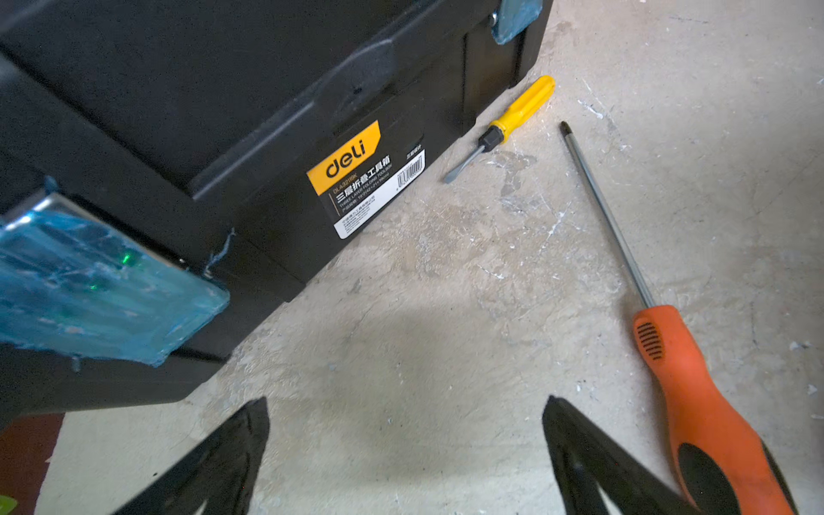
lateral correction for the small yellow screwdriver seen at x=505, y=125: right
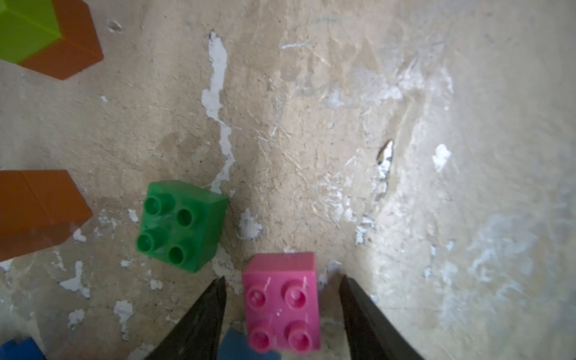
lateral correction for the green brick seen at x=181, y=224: left
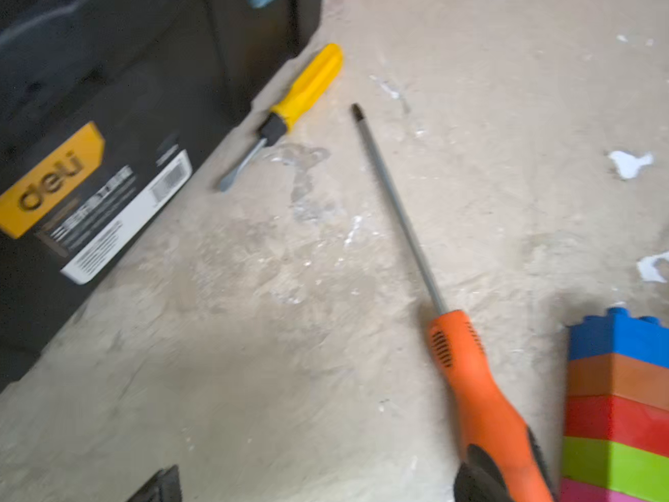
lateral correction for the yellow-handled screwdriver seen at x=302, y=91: left
